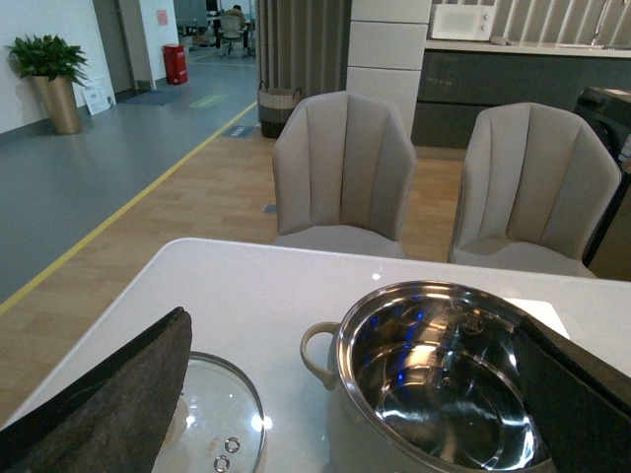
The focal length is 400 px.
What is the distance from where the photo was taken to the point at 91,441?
0.062 m

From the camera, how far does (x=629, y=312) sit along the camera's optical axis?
2.198 feet

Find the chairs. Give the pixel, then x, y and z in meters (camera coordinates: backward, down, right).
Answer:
[343, 168], at (-1.418, -0.269, 0.104)

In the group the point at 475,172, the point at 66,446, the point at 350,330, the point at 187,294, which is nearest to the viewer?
the point at 66,446

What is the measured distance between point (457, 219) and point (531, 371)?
132.6 cm

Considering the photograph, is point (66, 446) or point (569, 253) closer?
point (66, 446)

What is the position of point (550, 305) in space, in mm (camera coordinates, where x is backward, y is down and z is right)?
(-679, 110, 410)

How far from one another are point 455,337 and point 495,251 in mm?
1017

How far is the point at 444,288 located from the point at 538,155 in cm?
104.4

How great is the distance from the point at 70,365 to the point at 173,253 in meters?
0.290

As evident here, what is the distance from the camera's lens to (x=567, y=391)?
0.080 meters

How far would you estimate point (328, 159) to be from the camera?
1.396 meters

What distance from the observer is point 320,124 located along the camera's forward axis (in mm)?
1338

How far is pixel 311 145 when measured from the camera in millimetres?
1368

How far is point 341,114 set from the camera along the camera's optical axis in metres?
1.330

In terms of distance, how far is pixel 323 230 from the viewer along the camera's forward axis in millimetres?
1470

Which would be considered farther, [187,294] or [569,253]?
[569,253]

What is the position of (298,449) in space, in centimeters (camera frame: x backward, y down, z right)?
(-43.8, 23.1, -1.8)
